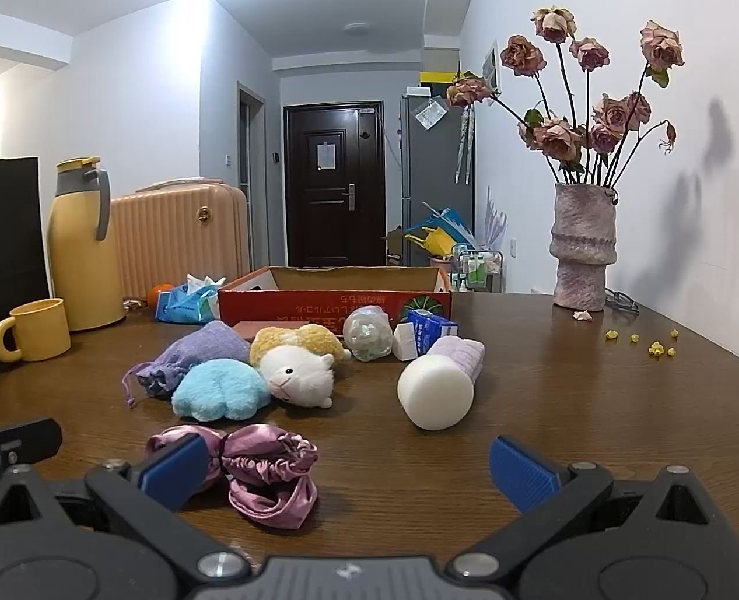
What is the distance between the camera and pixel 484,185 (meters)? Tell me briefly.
I'd estimate 2.79 m.
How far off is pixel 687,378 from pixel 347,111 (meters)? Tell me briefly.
I'd say 4.98 m.
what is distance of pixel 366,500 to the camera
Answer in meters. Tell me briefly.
I'd estimate 0.27 m.
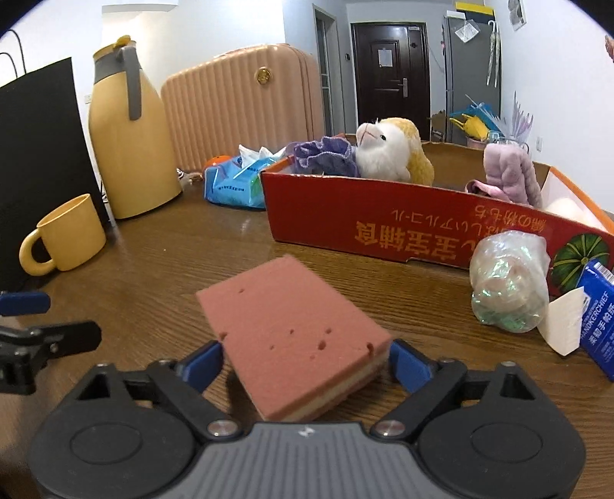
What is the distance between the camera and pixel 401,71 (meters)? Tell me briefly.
I'd estimate 3.38 m.
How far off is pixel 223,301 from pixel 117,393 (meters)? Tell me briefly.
I'd say 0.09 m.
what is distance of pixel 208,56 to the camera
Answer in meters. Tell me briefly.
I'd estimate 2.24 m.
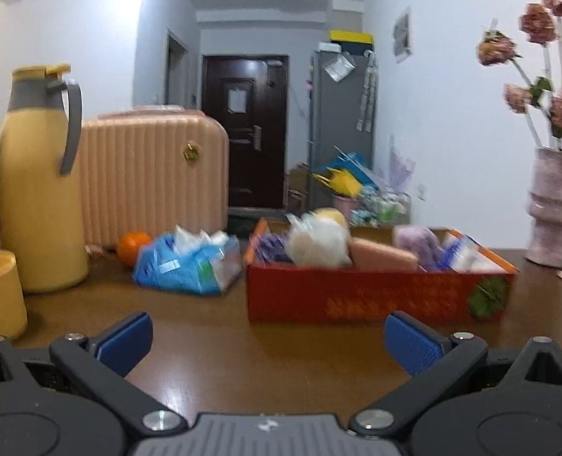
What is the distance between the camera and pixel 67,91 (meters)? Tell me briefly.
I'd estimate 0.38 m.
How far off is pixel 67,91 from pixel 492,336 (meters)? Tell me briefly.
I'd say 0.59 m.
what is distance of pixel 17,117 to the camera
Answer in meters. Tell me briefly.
I'd estimate 0.37 m.
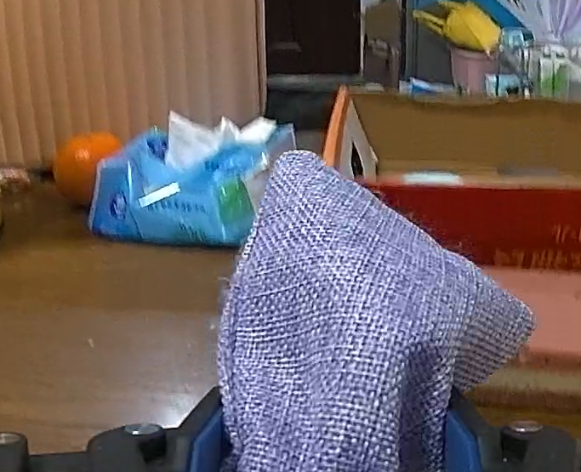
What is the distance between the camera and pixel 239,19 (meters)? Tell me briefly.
I'd estimate 0.49 m.
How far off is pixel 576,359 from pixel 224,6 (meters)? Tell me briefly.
I'd say 0.38 m.
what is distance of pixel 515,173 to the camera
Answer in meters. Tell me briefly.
I'd estimate 0.52 m.
